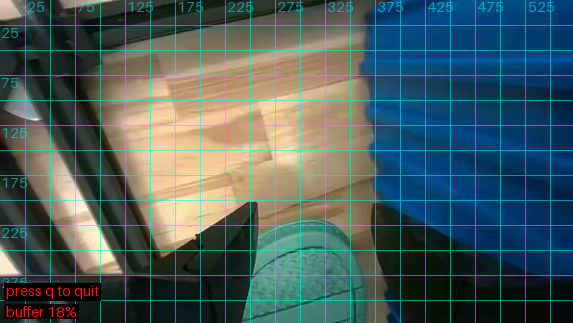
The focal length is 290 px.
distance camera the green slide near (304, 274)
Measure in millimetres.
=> 166 millimeters
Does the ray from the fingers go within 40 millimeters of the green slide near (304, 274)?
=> No
